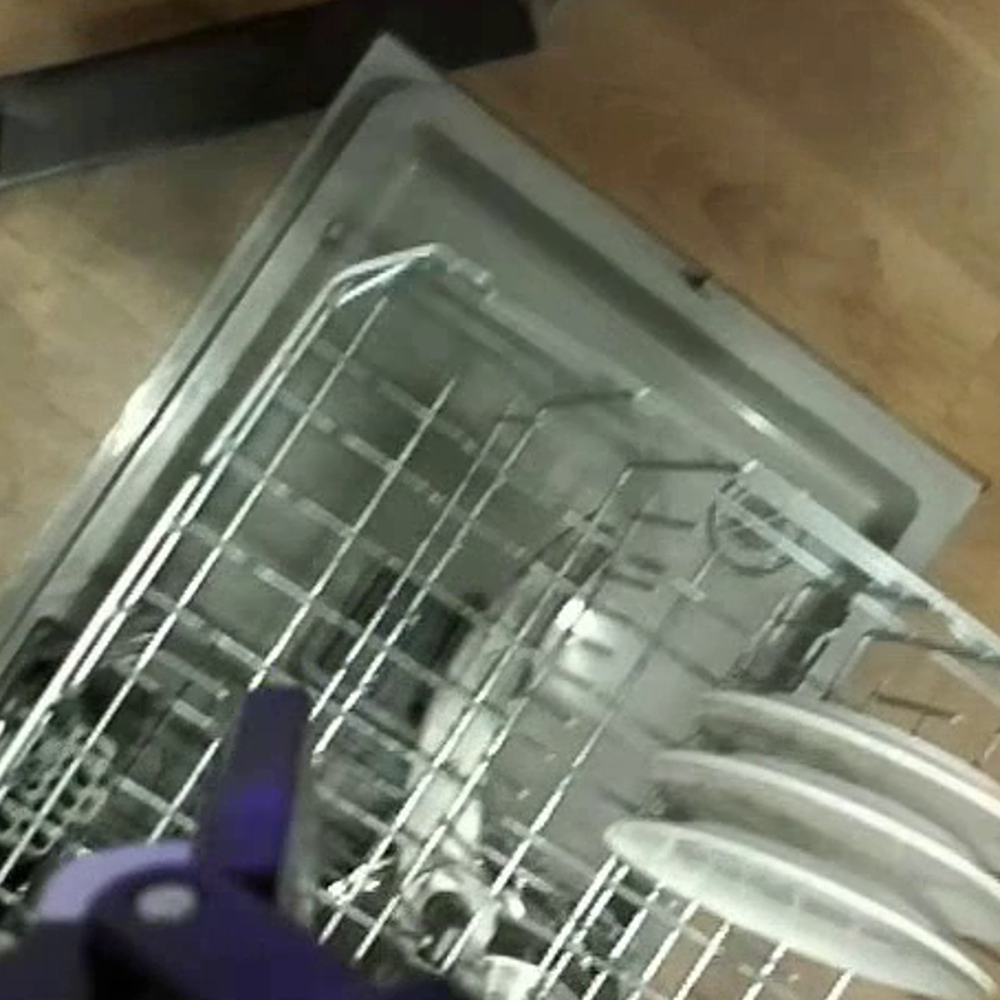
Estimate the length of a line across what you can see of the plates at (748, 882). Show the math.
Actual size ≈ 19.1 cm
Edge pixels: (615, 827), (993, 983)
Size in pixels = √((993 - 615)² + (983 - 827)²) = 409 px
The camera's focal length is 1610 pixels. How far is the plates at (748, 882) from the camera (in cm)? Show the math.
Distance from the camera = focal length · actual size / size in pixels = 1610 · 19.1 / 409 = 75.2 cm
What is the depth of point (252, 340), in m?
1.208
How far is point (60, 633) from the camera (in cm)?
120.4
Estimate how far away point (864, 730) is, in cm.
71.8
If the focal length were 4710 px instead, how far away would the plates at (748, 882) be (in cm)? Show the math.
Distance from the camera = focal length · actual size / size in pixels = 4710 · 19.1 / 409 = 220.0 cm
